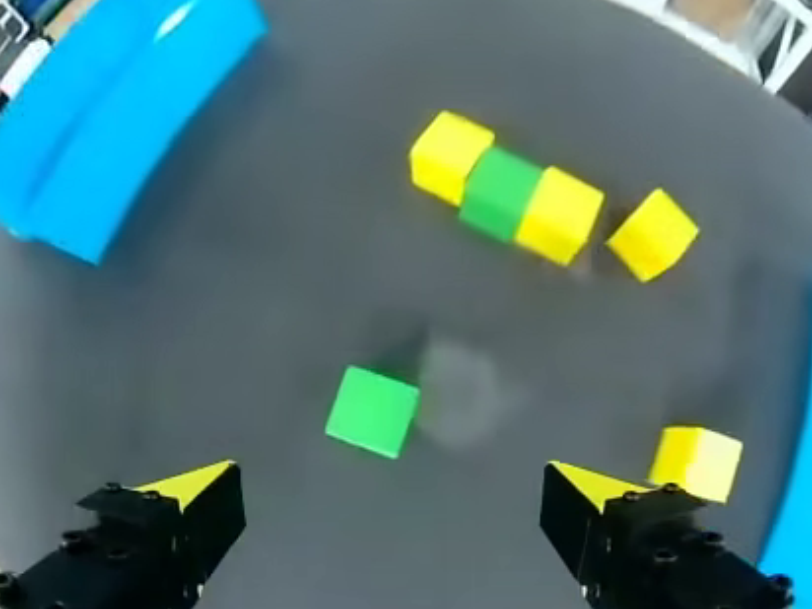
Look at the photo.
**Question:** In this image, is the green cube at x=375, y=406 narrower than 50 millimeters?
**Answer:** Yes

